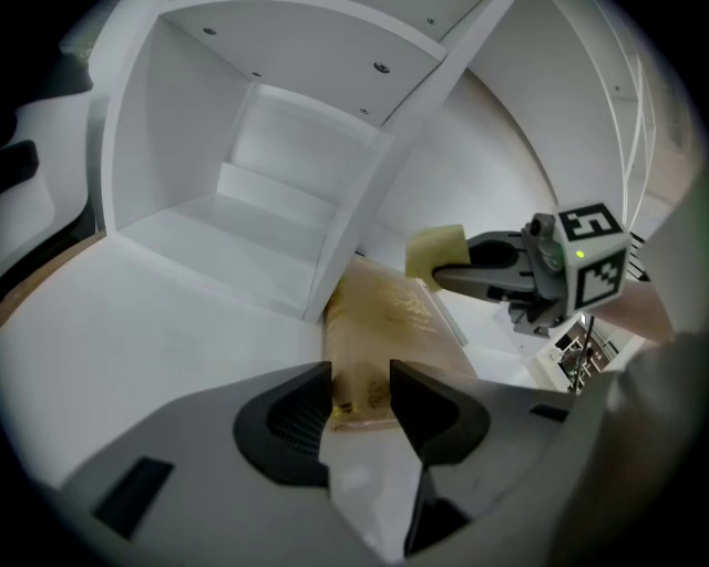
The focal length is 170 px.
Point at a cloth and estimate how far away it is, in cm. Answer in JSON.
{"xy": [434, 253], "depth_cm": 16.4}
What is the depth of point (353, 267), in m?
0.22
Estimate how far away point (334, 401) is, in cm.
10.9
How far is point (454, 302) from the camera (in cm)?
44.9
